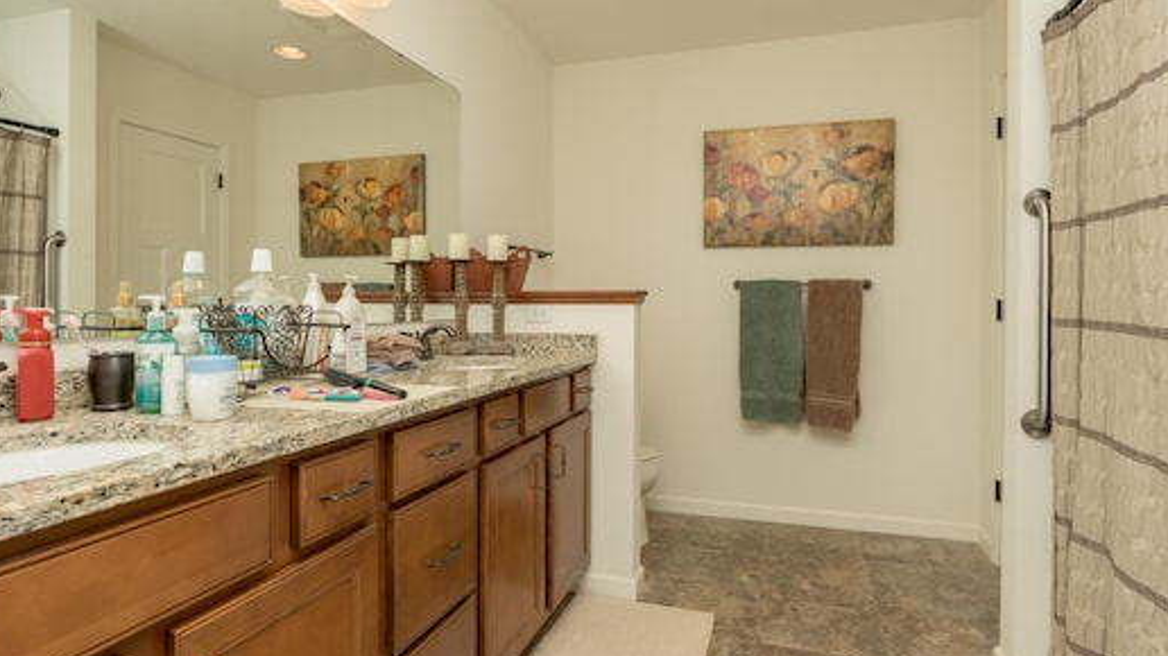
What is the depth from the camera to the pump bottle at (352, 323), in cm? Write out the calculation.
Opposite edges: (350, 278), (350, 373)
True span across the line of sight ≈ 25.0 cm
Span in the image = 373 - 278 = 95 px
Focal length ≈ 650 px
Depth = focal length * true span / span in the image = 650 * 25.0 / 95 = 171.1 cm
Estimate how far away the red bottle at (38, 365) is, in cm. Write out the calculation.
Opposite edges: (35, 307), (35, 422)
True span across the line of sight ≈ 19.0 cm
Span in the image = 422 - 307 = 115 px
Depth = focal length * true span / span in the image = 650 * 19.0 / 115 = 107.4 cm
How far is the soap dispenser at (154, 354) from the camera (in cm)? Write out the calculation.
Opposite edges: (163, 304), (136, 412)
True span across the line of sight ≈ 19.5 cm
Span in the image = sqrt((163 - 136)^2 + (412 - 304)^2) = 111 px
Depth = focal length * true span / span in the image = 650 * 19.5 / 111 = 114.2 cm
